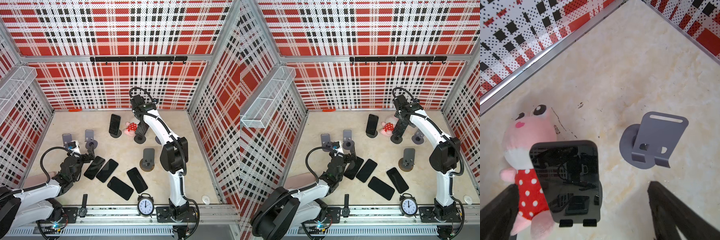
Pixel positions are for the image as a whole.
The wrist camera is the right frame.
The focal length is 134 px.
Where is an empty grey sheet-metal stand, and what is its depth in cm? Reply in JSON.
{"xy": [654, 141], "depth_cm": 20.6}
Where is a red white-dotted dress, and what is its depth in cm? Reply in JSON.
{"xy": [528, 198], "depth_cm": 21.7}
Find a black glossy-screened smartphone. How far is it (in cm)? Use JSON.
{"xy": [568, 182], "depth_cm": 15.7}
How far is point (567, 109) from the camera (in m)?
0.314
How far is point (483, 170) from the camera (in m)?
0.300
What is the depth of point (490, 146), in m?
0.311
